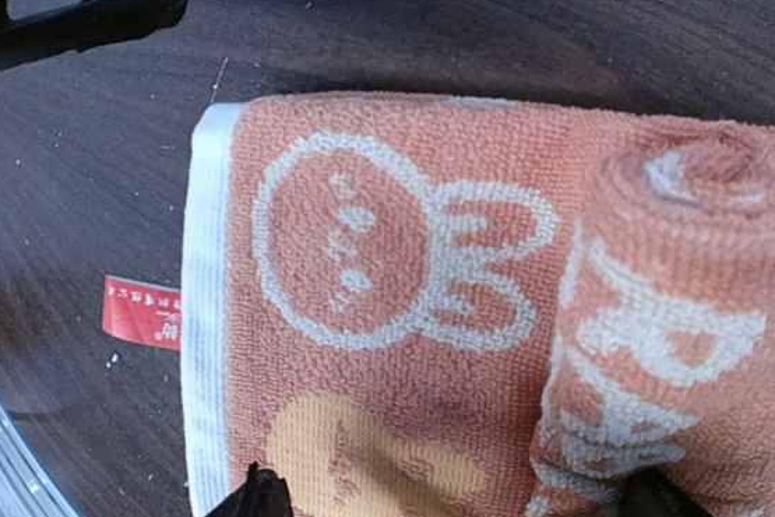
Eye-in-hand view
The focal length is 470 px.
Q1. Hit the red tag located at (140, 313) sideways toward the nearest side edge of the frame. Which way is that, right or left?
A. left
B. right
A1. A. left

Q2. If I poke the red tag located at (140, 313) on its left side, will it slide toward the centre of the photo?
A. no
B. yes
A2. B. yes

